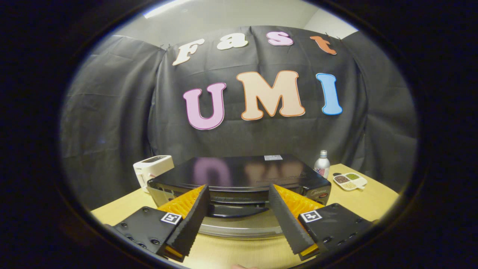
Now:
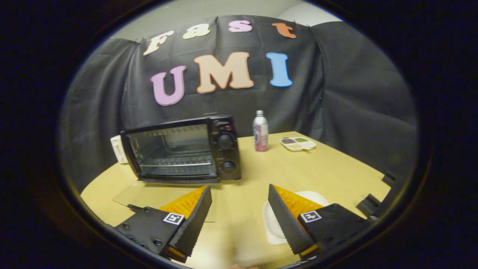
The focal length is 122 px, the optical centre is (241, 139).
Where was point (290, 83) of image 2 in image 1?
[341, 110]
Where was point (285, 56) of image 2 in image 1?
[334, 78]
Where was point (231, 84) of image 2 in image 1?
[281, 111]
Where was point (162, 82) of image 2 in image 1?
[197, 101]
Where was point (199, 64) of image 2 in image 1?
[243, 83]
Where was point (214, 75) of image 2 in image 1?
[261, 99]
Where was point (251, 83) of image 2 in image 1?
[302, 111]
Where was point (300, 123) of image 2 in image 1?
[347, 154]
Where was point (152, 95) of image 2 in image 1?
[185, 115]
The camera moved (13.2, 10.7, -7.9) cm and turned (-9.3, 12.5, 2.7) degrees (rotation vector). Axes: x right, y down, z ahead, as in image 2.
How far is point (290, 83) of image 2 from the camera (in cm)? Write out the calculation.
In image 1: (341, 110)
Lens distortion: too large to triangulate
Depth by eye ≈ 69.3 cm
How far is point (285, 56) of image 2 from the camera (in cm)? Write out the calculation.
In image 1: (334, 78)
Lens distortion: too large to triangulate
Depth by eye ≈ 61.9 cm
